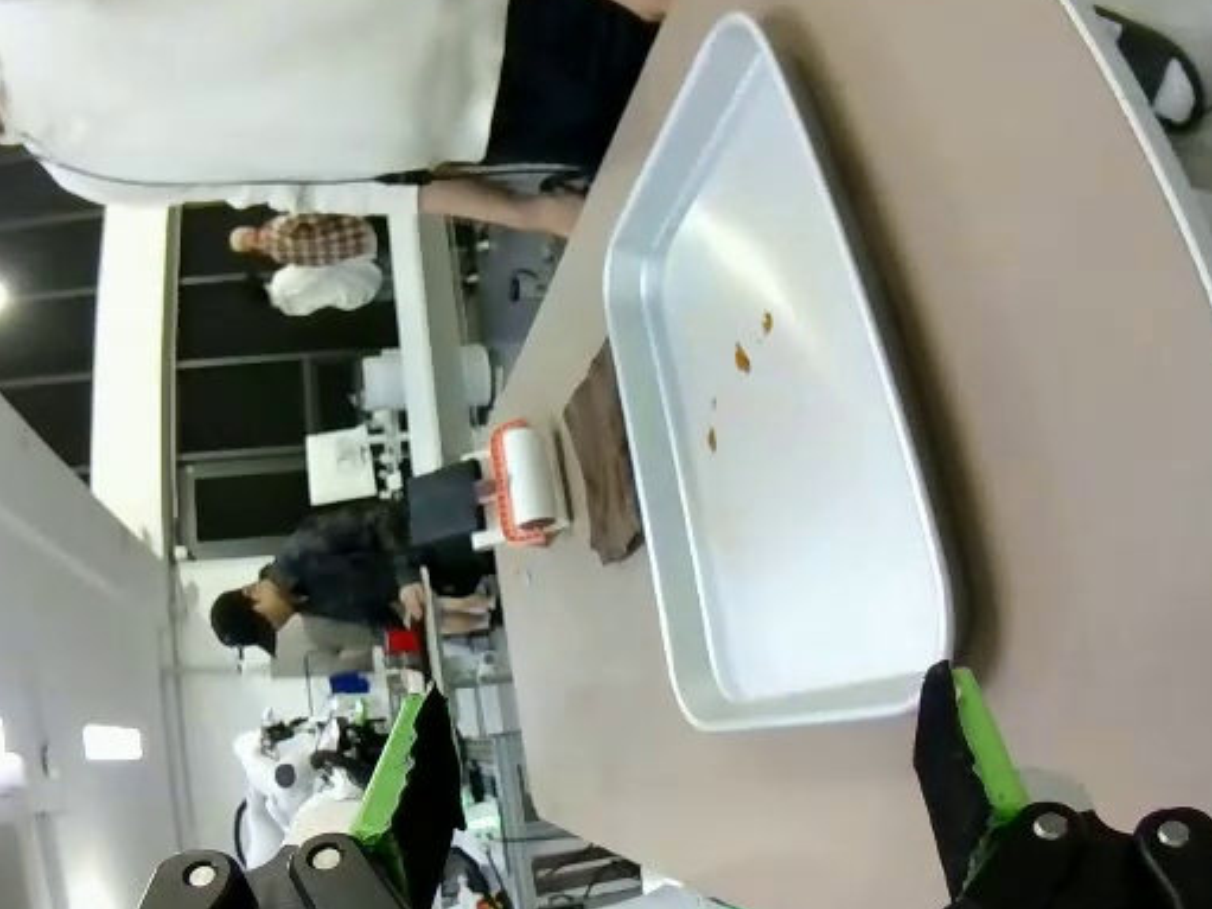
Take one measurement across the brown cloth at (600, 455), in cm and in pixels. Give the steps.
Physical size ~ 16.8 cm
Edges: (585, 373), (620, 558)
Size in the image = sqrt((620 - 585)**2 + (558 - 373)**2) = 188 px
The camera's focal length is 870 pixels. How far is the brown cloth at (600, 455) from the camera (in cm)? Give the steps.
Distance from the camera = focal length * physical size / size in the image = 870 * 16.8 / 188 = 77.7 cm
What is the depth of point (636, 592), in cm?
70.6
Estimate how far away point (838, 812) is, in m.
0.411
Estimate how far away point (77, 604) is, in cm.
403.2
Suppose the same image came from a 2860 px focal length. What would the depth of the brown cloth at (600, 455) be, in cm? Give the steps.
Distance from the camera = focal length * physical size / size in the image = 2860 * 16.8 / 188 = 255.6 cm
